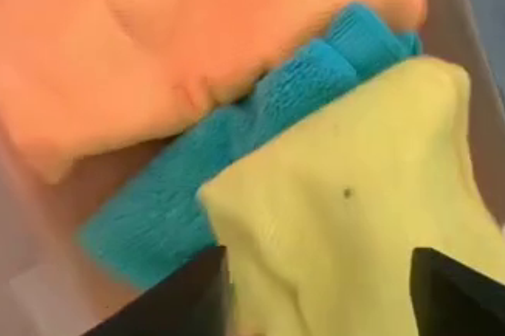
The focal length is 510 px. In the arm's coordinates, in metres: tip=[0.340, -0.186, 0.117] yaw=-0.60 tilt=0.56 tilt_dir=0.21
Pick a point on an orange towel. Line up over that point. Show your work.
Orange towel: pixel (124, 25)
Where the gripper would land: (260, 259)
Gap right in the picture ≈ -0.034 m
Gap up in the picture ≈ 0.078 m
Picture right, in the arm's axes = (cos(yaw), sin(yaw)) = (cos(-0.60), sin(-0.60)) = (0.825, -0.565)
Picture up, in the arm's axes = (-sin(yaw), cos(yaw)) = (0.565, 0.825)
Move = gap right × picture right + gap up × picture up = -0.034 × (0.825, -0.565) + 0.078 × (0.565, 0.825) = (0.016, 0.084) m
New position = tip + move = (0.340, -0.186) + (0.016, 0.084) = (0.356, -0.102) m
Distance to move = √(0.016² + 0.084²) = 0.086 m
Already lined up (within 0.02 m)? 0.086 ≥ 0.02, so no
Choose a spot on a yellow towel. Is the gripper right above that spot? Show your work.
Yellow towel: pixel (352, 192)
Where the gripper would land: (260, 259)
Gap right in the picture ≈ 0.026 m
Gap up in the picture ≈ 0.019 m
Picture right, in the arm's axes = (cos(yaw), sin(yaw)) = (cos(-0.60), sin(-0.60)) = (0.825, -0.565)
Picture up, in the arm's axes = (-sin(yaw), cos(yaw)) = (0.565, 0.825)
Move = gap right × picture right + gap up × picture up = 0.026 × (0.825, -0.565) + 0.019 × (0.565, 0.825) = (0.032, 0.001) m
New position = tip + move = (0.340, -0.186) + (0.032, 0.001) = (0.372, -0.185) m
Distance to move = √(0.032² + 0.001²) = 0.032 m
Lined up (within 0.02 m)? 0.032 ≥ 0.02, so no
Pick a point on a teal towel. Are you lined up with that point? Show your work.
Teal towel: pixel (146, 231)
Where the gripper would land: (260, 259)
Gap right in the picture ≈ -0.026 m
Gap up in the picture ≈ 0.006 m
Picture right, in the arm's axes = (cos(yaw), sin(yaw)) = (cos(-0.60), sin(-0.60)) = (0.825, -0.565)
Picture up, in the arm's axes = (-sin(yaw), cos(yaw)) = (0.565, 0.825)
Move = gap right × picture right + gap up × picture up = -0.026 × (0.825, -0.565) + 0.006 × (0.565, 0.825) = (-0.018, 0.020) m
New position = tip + move = (0.340, -0.186) + (-0.018, 0.020) = (0.322, -0.166) m
Distance to move = √((-0.018)² + 0.020²) = 0.027 m
Lined up (within 0.02 m)? 0.027 ≥ 0.02, so no
